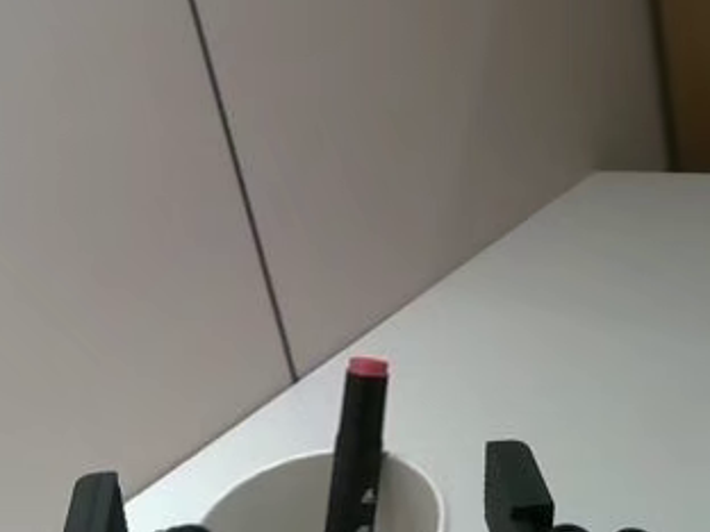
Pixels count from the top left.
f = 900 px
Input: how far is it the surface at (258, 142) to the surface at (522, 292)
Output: 242 mm
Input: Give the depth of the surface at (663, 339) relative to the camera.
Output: 597 mm
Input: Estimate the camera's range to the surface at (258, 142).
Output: 582 mm
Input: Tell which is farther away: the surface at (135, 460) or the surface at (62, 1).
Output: the surface at (135, 460)
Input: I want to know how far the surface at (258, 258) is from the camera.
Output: 594 mm
